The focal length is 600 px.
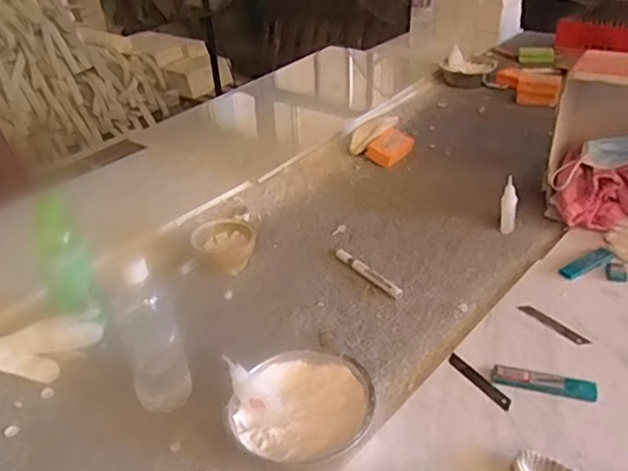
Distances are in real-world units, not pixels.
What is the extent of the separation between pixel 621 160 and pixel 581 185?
70mm

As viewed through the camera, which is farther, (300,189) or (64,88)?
(64,88)

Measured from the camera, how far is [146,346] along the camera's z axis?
65.7 centimetres

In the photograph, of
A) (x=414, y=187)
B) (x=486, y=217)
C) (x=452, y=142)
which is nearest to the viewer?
(x=486, y=217)

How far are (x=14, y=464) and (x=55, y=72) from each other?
2.271m

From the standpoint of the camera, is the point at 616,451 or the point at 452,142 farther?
the point at 452,142

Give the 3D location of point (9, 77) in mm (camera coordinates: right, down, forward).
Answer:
(-1237, -644, 2449)

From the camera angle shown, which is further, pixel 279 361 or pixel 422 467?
pixel 279 361

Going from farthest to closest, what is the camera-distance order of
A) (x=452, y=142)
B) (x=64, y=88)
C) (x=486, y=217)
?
1. (x=64, y=88)
2. (x=452, y=142)
3. (x=486, y=217)

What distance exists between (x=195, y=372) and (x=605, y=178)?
0.686 m

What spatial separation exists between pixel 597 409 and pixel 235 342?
0.437 m

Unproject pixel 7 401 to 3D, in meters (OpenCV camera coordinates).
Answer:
(-0.372, 0.202, 0.731)

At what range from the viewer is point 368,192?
1110mm

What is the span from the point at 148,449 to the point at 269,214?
49.3cm

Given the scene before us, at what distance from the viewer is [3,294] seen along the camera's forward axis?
35.31 inches

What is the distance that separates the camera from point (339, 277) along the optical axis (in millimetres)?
892

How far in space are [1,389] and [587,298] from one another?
77.0 cm

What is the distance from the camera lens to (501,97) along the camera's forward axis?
1433 mm

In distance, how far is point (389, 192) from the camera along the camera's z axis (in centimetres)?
110.8

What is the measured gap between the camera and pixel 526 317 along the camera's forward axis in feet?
2.631

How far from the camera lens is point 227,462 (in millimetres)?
637

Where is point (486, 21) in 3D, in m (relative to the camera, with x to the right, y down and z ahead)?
(0.518, -0.645, 1.811)

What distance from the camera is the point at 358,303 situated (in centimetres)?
84.0
